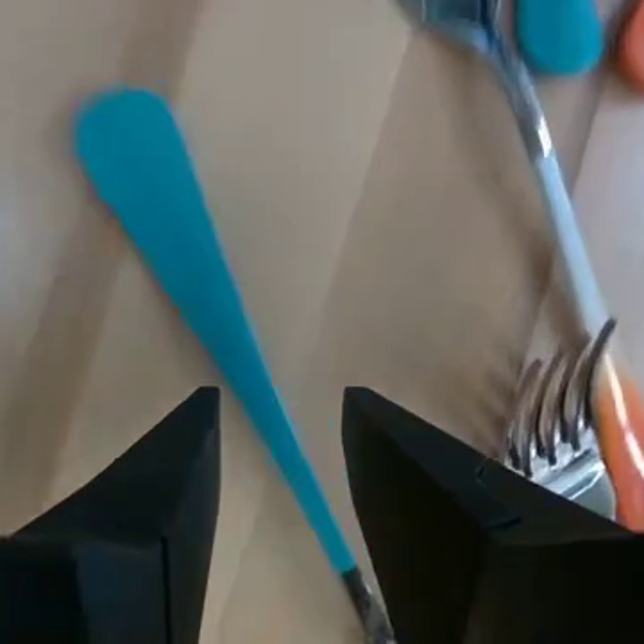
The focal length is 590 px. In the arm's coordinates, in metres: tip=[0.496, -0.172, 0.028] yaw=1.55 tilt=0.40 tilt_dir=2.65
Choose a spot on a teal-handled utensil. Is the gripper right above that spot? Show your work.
Teal-handled utensil: at (210, 322)
Spot straight below the gripper: (272, 405)
Offset right in the image: about -0.014 m
Offset up in the image: about 0.018 m
Image right, in the arm's axes = (cos(yaw), sin(yaw)) = (cos(1.55), sin(1.55)) = (0.021, 1.000)
Image up, in the arm's axes = (-sin(yaw), cos(yaw)) = (-1.000, 0.021)
Move = offset right * image right + offset up * image up = -0.014 * (0.021, 1.000) + 0.018 * (-1.000, 0.021) = (-0.018, -0.014) m
Goal = tip + move = (0.496, -0.172) + (-0.018, -0.014) = (0.478, -0.186) m
Distance to move = sqrt((-0.018)^2 + (-0.014)^2) = 0.023 m
Lined up (within 0.02 m)? 0.023 >= 0.02, so no
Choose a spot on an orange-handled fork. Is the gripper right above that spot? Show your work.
Orange-handled fork: at (601, 439)
Spot straight below the gripper: (272, 405)
Offset right in the image: about 0.084 m
Offset up in the image: about -0.010 m
Image right, in the arm's axes = (cos(yaw), sin(yaw)) = (cos(1.55), sin(1.55)) = (0.021, 1.000)
Image up, in the arm's axes = (-sin(yaw), cos(yaw)) = (-1.000, 0.021)
Move = offset right * image right + offset up * image up = 0.084 * (0.021, 1.000) + (-0.010) * (-1.000, 0.021) = (0.012, 0.084) m
Goal = tip + move = (0.496, -0.172) + (0.012, 0.084) = (0.508, -0.088) m
Distance to move = sqrt(0.012^2 + 0.084^2) = 0.085 m
Lined up (within 0.02 m)? 0.085 >= 0.02, so no
